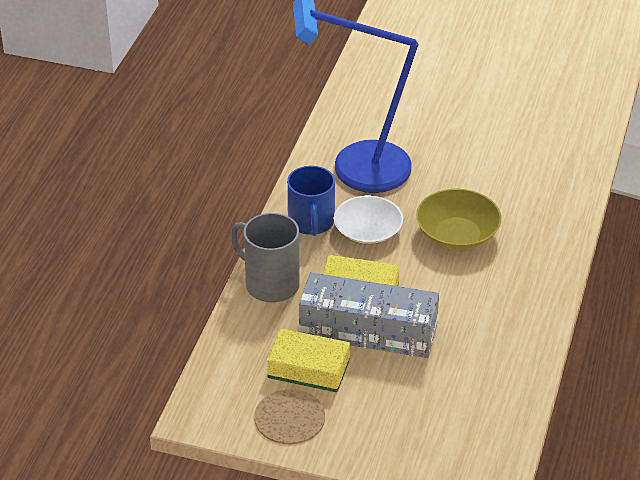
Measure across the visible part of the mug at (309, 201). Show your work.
Actual size ~ 7.2 cm
Endpoints: (288, 201), (334, 201)
Apparent size = 334 - 288 = 46 px
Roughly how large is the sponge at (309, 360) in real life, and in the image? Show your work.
Actual size ~ 11.0 cm
Endpoints: (270, 352), (346, 368)
Apparent size = sqrt((346 - 270)**2 + (368 - 352)**2) = 78 px
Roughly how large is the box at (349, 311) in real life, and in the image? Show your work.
Actual size ~ 20.1 cm
Endpoints: (299, 304), (436, 325)
Apparent size = sqrt((436 - 299)**2 + (325 - 304)**2) = 139 px
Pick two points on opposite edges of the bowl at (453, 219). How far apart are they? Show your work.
Actual size ~ 13.1 cm
Endpoints: (417, 219), (501, 219)
Apparent size = 501 - 417 = 84 px
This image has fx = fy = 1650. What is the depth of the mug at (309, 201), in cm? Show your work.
Distance = focal length * actual size / apparent size = 1650 * 7.2 / 46 = 258.3 cm
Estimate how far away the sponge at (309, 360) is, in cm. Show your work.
Distance = focal length * actual size / apparent size = 1650 * 11.0 / 78 = 232.7 cm
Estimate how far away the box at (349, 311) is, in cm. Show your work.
Distance = focal length * actual size / apparent size = 1650 * 20.1 / 139 = 238.6 cm
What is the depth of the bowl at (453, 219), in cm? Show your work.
Distance = focal length * actual size / apparent size = 1650 * 13.1 / 84 = 257.3 cm
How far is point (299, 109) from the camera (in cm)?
432.7
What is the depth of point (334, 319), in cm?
240.1
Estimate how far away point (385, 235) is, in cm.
260.1
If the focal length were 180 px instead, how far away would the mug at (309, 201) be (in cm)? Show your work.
Distance = focal length * actual size / apparent size = 180 * 7.2 / 46 = 28.2 cm
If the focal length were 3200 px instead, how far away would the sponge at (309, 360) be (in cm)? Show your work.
Distance = focal length * actual size / apparent size = 3200 * 11.0 / 78 = 451.3 cm
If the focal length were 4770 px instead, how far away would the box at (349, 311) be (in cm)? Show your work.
Distance = focal length * actual size / apparent size = 4770 * 20.1 / 139 = 689.8 cm
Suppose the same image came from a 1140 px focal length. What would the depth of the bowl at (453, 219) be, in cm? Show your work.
Distance = focal length * actual size / apparent size = 1140 * 13.1 / 84 = 177.8 cm
